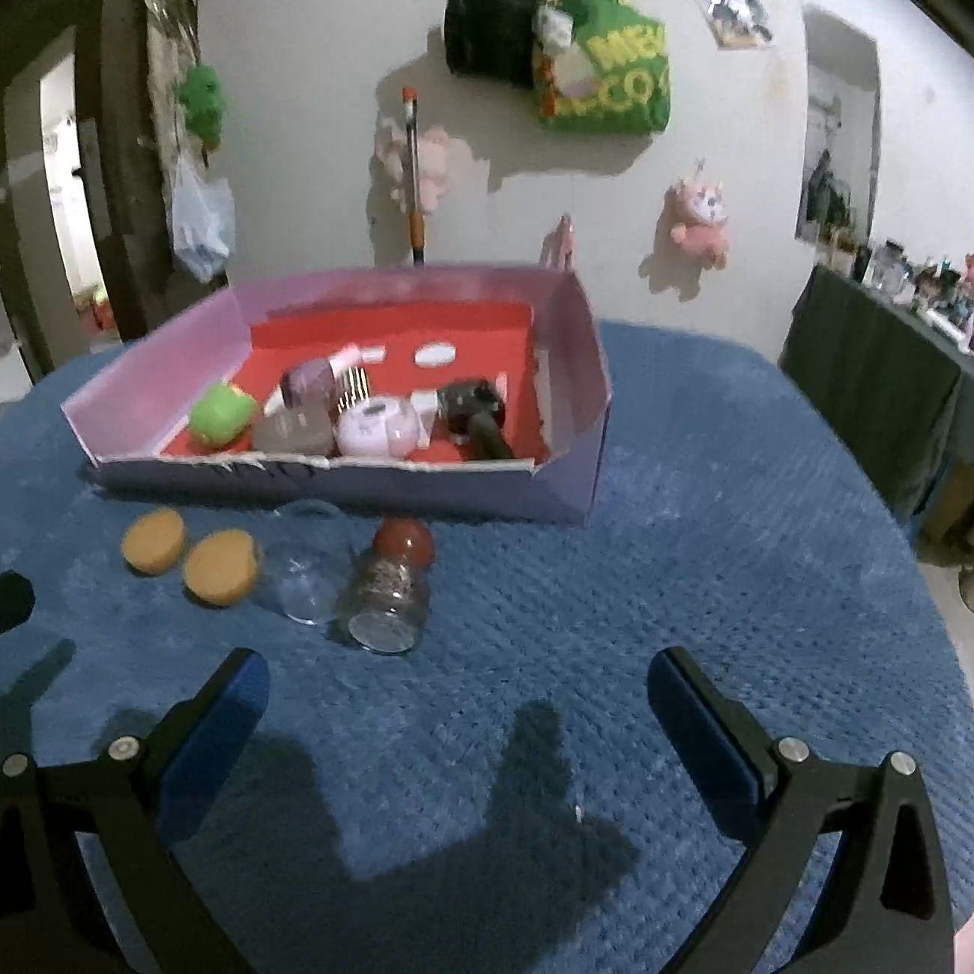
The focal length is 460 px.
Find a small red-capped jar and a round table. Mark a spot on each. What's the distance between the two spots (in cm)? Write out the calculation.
Small red-capped jar: at (392, 585), depth ≈ 16.3 cm
Round table: at (756, 488), depth ≈ 23.0 cm
Difference across the image ≈ 20.4 cm
Depth difference = 23.0 - 16.3 = 6.7 cm
Total distance = sqrt(difference across the image^2 + depth difference^2) = sqrt(20.4^2 + 6.7^2) = 21.5 cm
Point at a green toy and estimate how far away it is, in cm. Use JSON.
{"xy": [222, 415], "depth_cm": 25.3}
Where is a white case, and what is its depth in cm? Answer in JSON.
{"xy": [377, 435], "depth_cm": 23.5}
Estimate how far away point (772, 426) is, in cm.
28.0
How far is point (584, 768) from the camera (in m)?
0.13
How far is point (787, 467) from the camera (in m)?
0.24
